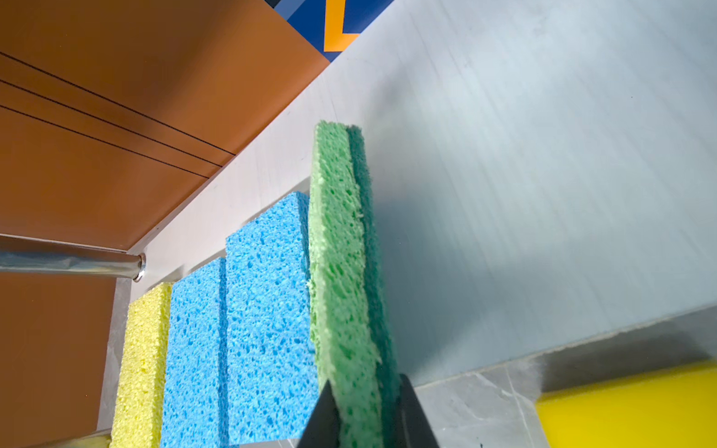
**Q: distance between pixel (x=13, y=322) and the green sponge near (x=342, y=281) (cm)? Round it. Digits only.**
72

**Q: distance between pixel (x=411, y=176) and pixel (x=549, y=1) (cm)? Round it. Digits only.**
9

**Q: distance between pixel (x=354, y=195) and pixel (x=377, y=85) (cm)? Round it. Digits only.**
10

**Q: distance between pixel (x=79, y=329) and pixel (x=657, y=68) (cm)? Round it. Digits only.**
81

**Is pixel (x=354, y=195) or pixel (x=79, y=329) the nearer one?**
pixel (x=354, y=195)

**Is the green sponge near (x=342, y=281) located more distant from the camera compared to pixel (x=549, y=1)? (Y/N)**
N

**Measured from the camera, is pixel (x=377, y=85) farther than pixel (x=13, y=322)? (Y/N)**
N

